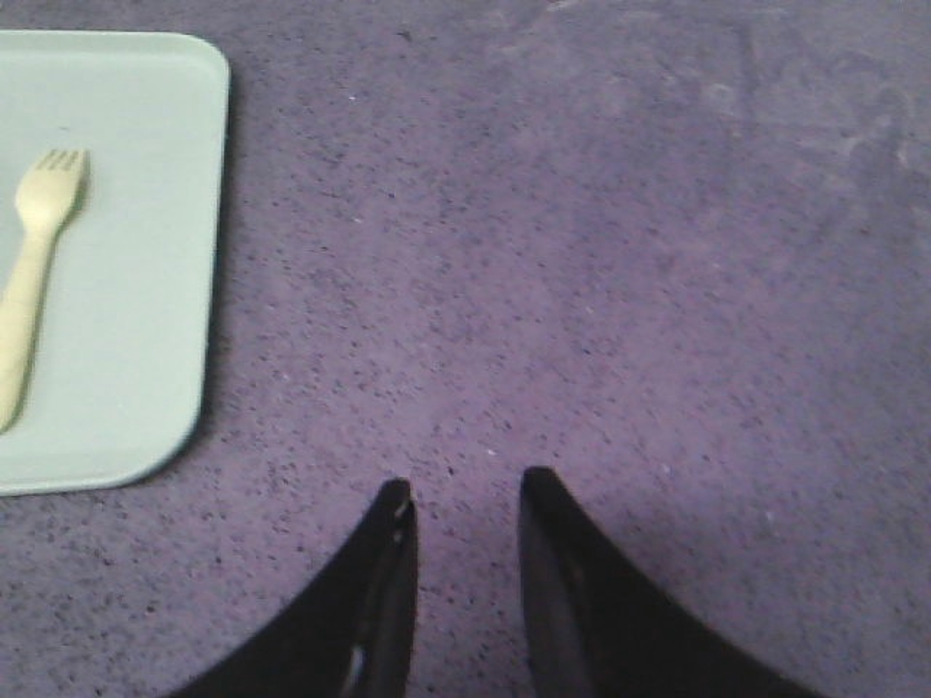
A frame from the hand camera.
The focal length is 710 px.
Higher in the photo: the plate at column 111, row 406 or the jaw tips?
The plate at column 111, row 406.
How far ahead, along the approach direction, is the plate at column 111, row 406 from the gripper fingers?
~17.0 centimetres.
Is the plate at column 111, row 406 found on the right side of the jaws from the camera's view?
No.
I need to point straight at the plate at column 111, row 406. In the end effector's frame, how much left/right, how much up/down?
14.9 centimetres left, 6.3 centimetres down.
